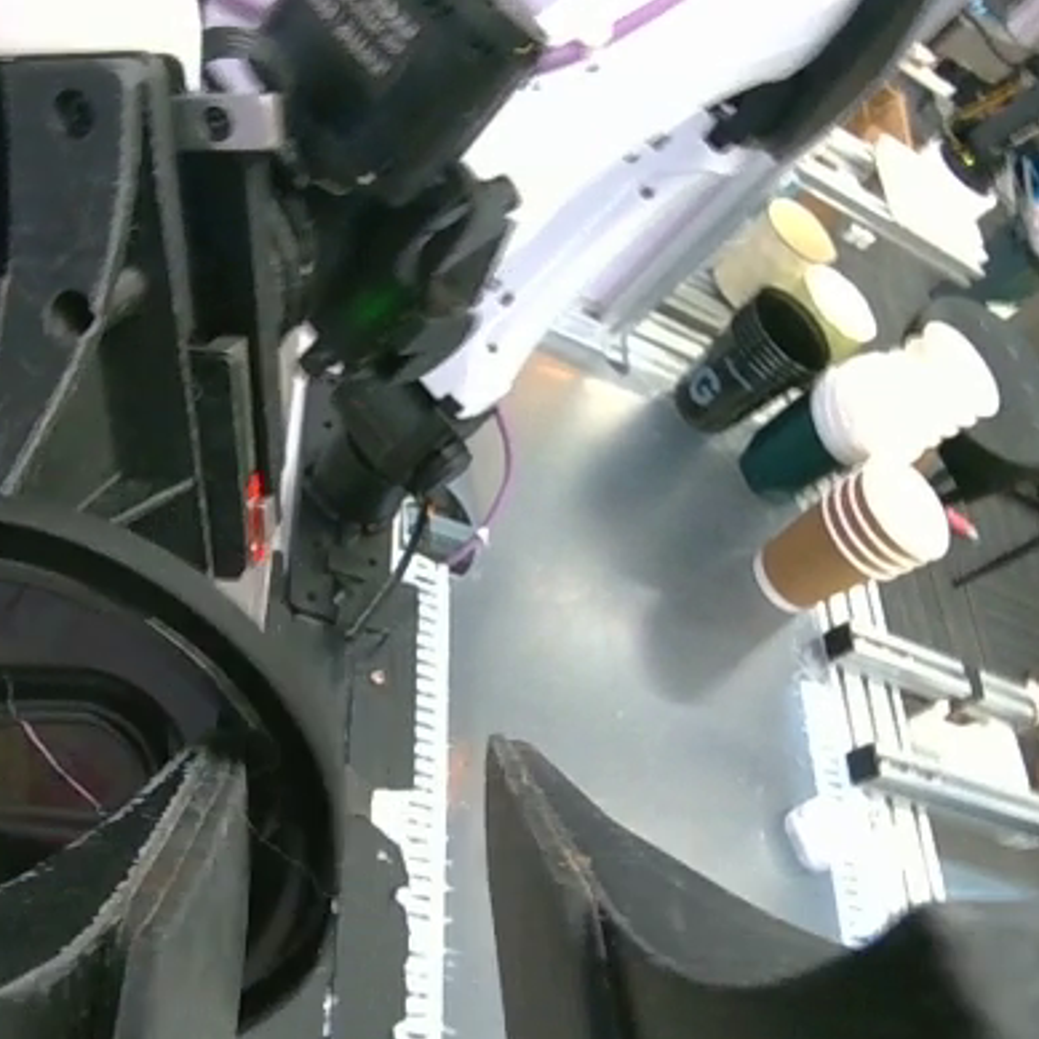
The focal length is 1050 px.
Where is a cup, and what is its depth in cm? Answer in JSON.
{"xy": [770, 353], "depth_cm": 86.2}
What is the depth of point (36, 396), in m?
0.18
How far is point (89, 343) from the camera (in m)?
0.18
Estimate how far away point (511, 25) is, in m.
0.23
